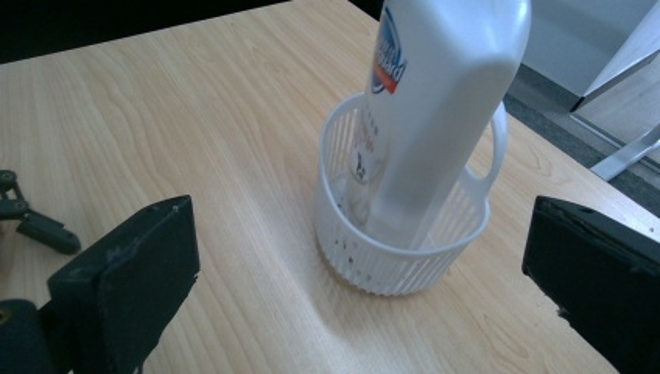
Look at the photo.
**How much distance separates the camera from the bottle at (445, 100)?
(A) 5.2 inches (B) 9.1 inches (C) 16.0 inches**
(A) 5.2 inches

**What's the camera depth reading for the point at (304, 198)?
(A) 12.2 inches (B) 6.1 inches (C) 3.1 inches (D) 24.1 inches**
(A) 12.2 inches

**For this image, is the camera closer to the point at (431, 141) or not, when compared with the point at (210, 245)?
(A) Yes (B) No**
(A) Yes

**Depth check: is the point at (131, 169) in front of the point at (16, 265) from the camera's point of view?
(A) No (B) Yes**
(A) No

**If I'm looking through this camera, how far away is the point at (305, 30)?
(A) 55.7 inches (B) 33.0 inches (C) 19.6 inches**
(C) 19.6 inches

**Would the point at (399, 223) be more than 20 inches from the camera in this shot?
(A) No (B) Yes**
(A) No

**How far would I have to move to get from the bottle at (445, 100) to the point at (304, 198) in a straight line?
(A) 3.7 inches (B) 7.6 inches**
(B) 7.6 inches

